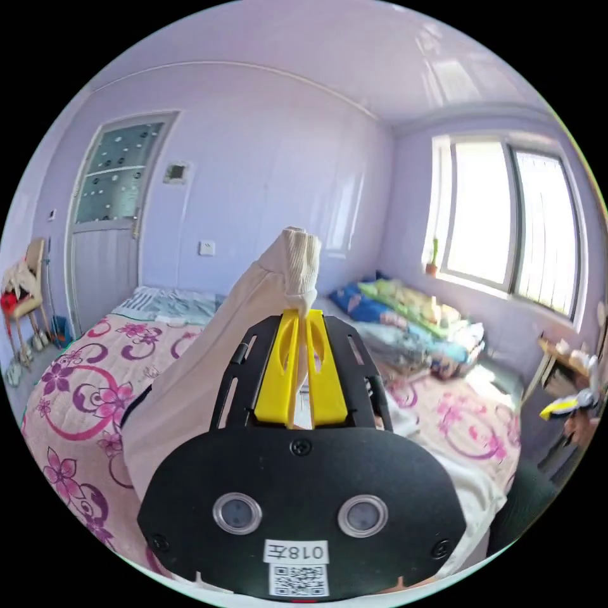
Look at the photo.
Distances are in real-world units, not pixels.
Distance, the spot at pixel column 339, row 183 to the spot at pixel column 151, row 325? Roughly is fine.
~66 inches.
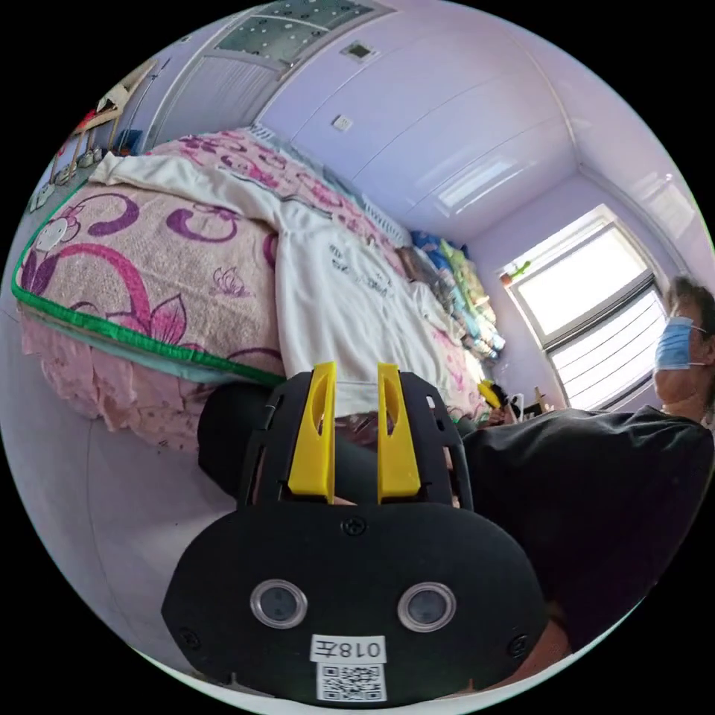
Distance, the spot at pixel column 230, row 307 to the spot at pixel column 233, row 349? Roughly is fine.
~2 inches.
